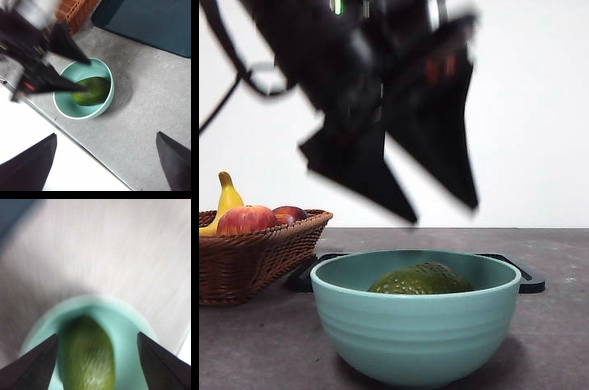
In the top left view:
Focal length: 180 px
Prompt: Going 3.7 in along the direction the fingers point: short of the bowl at (66, 103) still?
Options: Yes | No
Response: Yes

Prompt: In which lateral direction, left or right, does the bowl at (66, 103) sit relative to the gripper?
Options: left | right
Response: left

